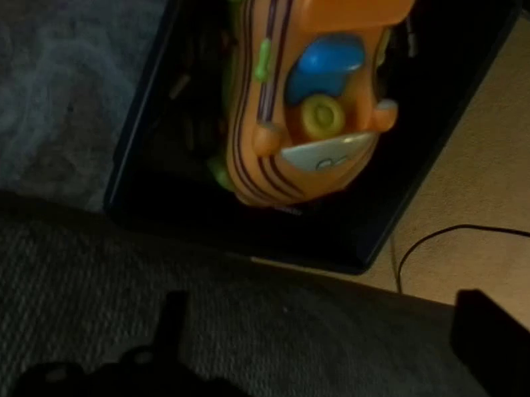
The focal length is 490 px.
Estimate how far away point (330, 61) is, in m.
0.187
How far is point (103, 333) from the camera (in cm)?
18.2
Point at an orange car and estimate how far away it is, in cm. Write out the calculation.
Pixel: (310, 117)
Edge pixels: (225, 101), (395, 104)
Size in the image = √((395 - 225)² + (104 - 101)²) = 170 px
Actual size ≈ 7.4 cm
Depth = focal length × actual size / size in the image = 490 × 7.4 / 170 = 21.3 cm
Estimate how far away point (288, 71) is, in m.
0.187
